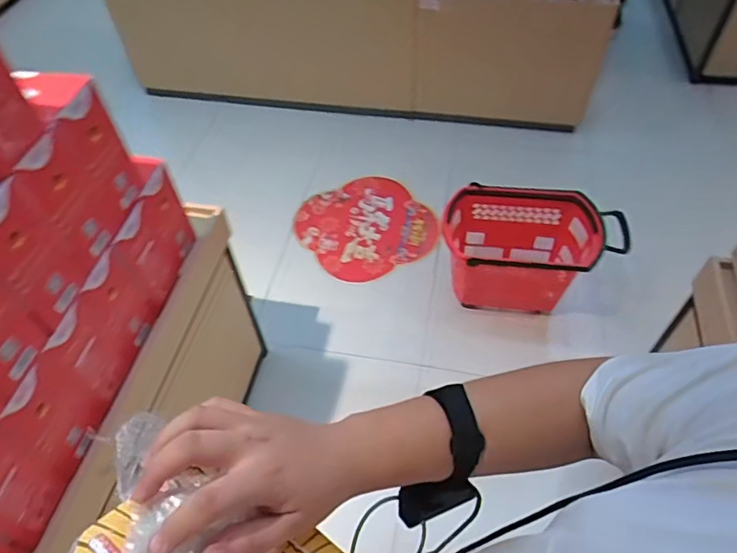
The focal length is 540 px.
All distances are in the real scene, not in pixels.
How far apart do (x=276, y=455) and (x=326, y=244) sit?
1.656 m

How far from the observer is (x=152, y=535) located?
33.4cm

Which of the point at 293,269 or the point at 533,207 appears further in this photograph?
the point at 293,269

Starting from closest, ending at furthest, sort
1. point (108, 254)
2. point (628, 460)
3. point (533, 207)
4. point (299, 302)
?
point (628, 460) < point (108, 254) < point (533, 207) < point (299, 302)

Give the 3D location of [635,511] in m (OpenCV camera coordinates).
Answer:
(0.158, 0.139, 0.321)

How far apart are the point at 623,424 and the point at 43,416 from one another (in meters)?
0.855

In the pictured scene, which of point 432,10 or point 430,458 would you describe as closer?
point 430,458

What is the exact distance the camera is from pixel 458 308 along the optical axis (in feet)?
5.835

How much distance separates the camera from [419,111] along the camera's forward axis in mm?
2264

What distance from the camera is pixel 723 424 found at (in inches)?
12.59

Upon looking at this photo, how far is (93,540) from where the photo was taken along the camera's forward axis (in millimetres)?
328

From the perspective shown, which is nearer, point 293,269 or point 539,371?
point 539,371

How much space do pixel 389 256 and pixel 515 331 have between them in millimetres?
499

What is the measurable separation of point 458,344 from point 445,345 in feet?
0.135

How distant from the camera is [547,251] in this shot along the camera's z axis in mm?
1731

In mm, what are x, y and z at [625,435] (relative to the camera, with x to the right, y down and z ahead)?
(192, 119, 407)

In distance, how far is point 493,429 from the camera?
46.0 centimetres

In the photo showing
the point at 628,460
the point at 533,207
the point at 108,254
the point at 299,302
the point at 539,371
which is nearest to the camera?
the point at 628,460

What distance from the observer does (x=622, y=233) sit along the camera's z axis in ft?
4.764

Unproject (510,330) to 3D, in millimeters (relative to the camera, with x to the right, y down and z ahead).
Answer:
(456, 173, 1741)

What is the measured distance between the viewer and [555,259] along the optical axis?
1740 mm

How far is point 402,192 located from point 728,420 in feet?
6.077

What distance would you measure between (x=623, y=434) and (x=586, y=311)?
144.0cm
